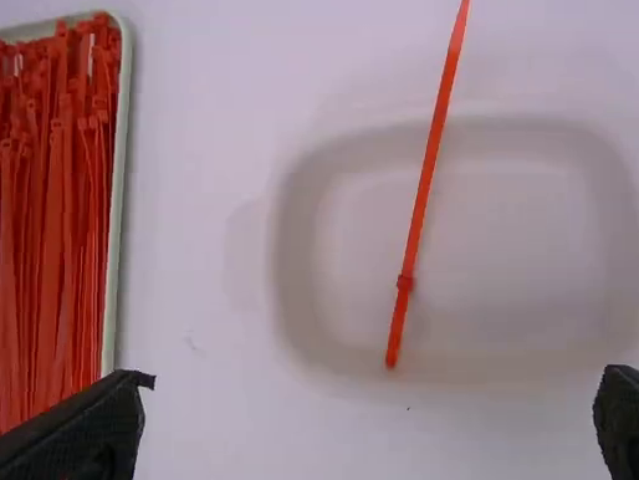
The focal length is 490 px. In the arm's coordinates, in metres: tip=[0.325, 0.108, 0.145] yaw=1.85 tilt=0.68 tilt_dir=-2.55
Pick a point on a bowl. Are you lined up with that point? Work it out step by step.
Bowl: at (530, 251)
Going straight down, the gripper lands at: (456, 342)
Offset right in the picture ≈ 0.042 m
Offset up in the picture ≈ 0.047 m
Picture right, in the arm's axes = (cos(yaw), sin(yaw)) = (cos(1.85), sin(1.85)) = (-0.276, 0.961)
Picture up, in the arm's axes = (-sin(yaw), cos(yaw)) = (-0.961, -0.276)
Move = offset right × picture right + offset up × picture up = 0.042 × (-0.276, 0.961) + 0.047 × (-0.961, -0.276) = (-0.057, 0.027) m
New position = tip + move = (0.325, 0.108) + (-0.057, 0.027) = (0.268, 0.135) m
Distance to move = √((-0.057)² + 0.027²) = 0.063 m
Lined up (within 0.02 m)? 0.063 ≥ 0.02, so no
